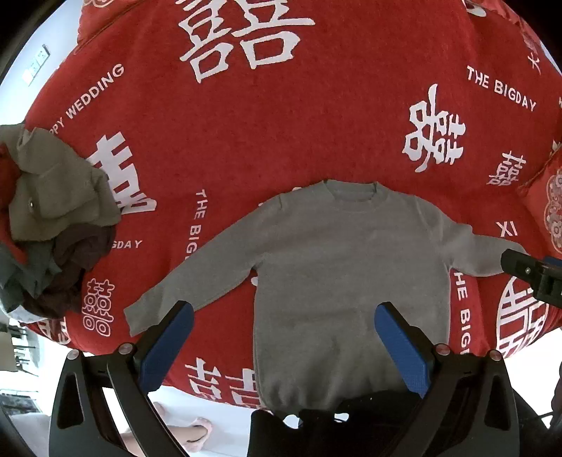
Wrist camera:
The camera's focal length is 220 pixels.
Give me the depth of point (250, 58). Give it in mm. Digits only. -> 275
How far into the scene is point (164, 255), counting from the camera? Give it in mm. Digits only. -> 515
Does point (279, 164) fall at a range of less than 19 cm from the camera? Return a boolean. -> False
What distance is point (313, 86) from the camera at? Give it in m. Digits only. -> 0.314
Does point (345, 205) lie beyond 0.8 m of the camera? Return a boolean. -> False
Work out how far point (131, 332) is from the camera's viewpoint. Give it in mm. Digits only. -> 417
